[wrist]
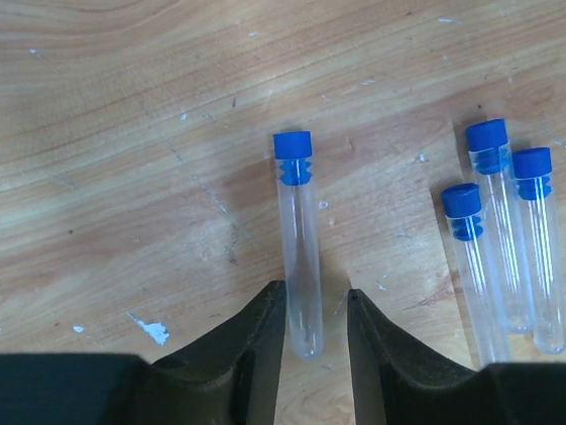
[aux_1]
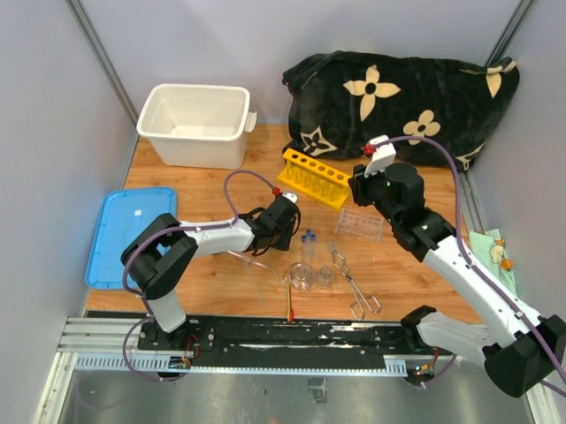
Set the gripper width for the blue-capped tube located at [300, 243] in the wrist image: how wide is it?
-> 0.5 in
